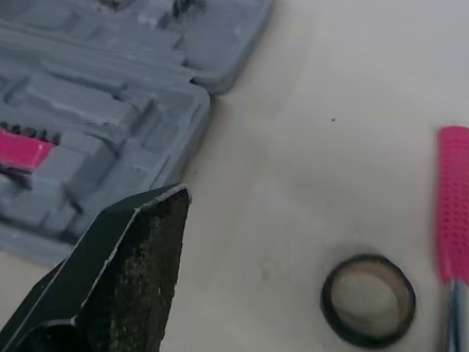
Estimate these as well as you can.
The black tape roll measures 42 mm across.
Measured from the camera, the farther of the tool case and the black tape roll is the tool case.
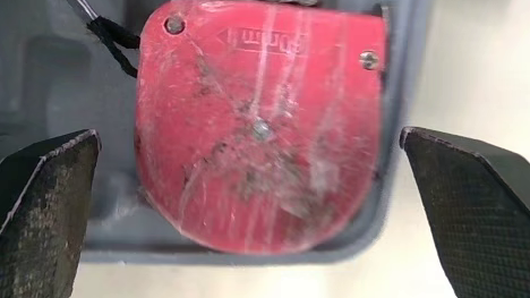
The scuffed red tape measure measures 52 mm across.
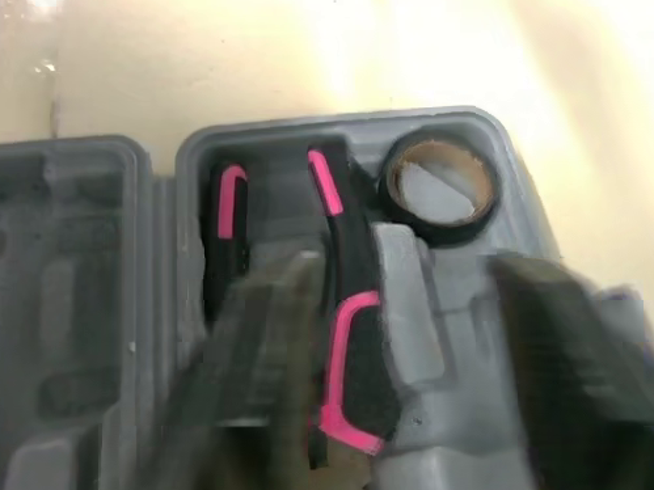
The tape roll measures 43 mm across.
